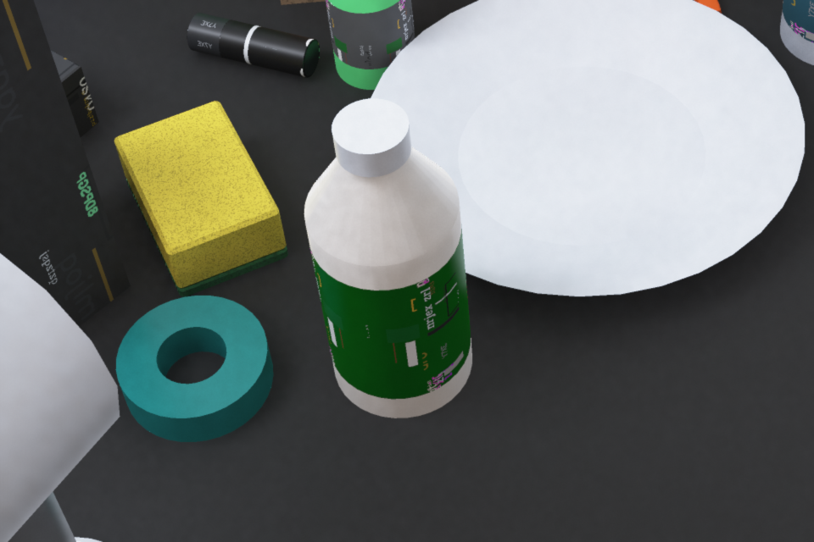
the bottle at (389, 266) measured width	0.061 m
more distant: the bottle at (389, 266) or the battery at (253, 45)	the battery
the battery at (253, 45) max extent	0.073 m
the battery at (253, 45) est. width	0.020 m
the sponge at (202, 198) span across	0.059 m
